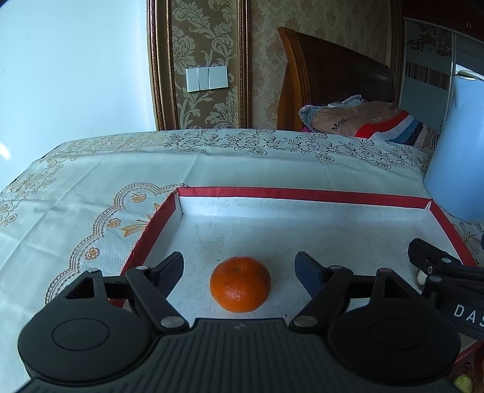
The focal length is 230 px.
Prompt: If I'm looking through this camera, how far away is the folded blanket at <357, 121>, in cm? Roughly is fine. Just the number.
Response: 91

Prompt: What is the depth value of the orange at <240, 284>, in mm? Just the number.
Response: 143

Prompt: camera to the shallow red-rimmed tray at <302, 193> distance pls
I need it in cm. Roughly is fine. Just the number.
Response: 23

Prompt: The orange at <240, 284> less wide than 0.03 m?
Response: Nope.

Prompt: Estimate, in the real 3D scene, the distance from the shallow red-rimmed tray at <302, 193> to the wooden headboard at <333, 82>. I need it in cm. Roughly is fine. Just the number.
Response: 123

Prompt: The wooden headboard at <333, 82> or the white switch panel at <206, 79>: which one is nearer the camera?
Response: white switch panel

